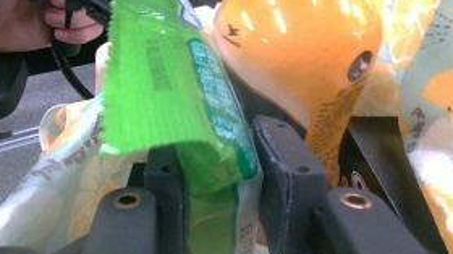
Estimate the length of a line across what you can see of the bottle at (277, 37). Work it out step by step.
True size ≈ 5.4 cm
Edges: (214, 18), (370, 65)
Size in the image = √((370 - 214)² + (65 - 18)²) = 163 px
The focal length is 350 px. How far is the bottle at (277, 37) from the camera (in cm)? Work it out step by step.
Distance from the camera = focal length × true size / size in the image = 350 × 5.4 / 163 = 11.6 cm
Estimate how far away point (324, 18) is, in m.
0.107
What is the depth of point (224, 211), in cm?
8.5
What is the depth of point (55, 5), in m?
0.269
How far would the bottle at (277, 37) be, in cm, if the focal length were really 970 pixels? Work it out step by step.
Distance from the camera = focal length × true size / size in the image = 970 × 5.4 / 163 = 32.1 cm
